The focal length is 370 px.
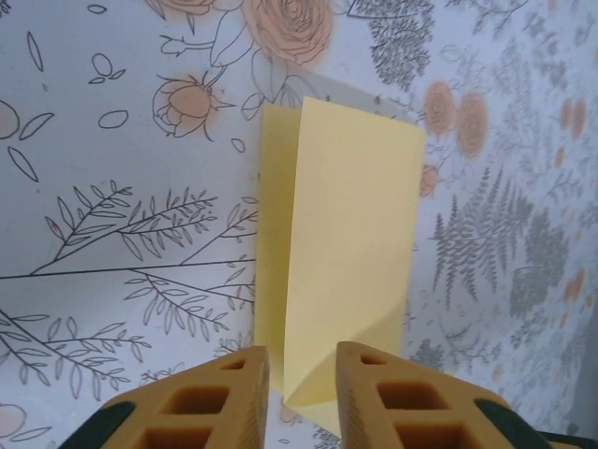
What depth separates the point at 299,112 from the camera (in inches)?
5.56

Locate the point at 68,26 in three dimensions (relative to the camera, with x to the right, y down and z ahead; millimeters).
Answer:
(-57, -50, 91)

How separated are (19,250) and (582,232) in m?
0.532

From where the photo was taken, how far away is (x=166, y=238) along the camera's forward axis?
0.381ft

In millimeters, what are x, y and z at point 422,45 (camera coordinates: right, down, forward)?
(64, -90, 183)

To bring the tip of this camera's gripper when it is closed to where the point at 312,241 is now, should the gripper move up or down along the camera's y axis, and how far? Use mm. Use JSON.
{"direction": "up", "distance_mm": 28}

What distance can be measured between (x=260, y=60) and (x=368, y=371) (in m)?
0.105

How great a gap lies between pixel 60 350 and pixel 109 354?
14 mm

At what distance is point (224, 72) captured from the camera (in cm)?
12.0

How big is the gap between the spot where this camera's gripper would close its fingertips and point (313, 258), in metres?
0.052

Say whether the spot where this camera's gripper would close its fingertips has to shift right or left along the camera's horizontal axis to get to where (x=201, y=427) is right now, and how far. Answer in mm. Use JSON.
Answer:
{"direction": "left", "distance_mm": 17}

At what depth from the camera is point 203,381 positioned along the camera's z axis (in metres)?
0.072

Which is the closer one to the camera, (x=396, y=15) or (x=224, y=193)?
(x=224, y=193)

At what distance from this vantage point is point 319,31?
0.141 metres

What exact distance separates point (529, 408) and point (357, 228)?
0.401 metres

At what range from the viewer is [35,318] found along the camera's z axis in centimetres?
9.7

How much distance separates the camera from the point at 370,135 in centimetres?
14.9

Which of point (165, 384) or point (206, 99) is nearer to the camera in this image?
point (165, 384)

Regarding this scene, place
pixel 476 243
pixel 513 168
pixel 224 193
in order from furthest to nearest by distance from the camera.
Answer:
pixel 513 168, pixel 476 243, pixel 224 193

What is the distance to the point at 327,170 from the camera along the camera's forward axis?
5.36 inches

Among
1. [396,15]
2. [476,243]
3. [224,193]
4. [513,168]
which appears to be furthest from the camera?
[513,168]

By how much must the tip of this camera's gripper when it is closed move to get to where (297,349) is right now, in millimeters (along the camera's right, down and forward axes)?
(-1, 14, 50)

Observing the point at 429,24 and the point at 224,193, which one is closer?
the point at 224,193

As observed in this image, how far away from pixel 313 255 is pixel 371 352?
0.059m

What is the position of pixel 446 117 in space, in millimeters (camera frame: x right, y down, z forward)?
(85, -60, 206)

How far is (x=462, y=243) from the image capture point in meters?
0.244
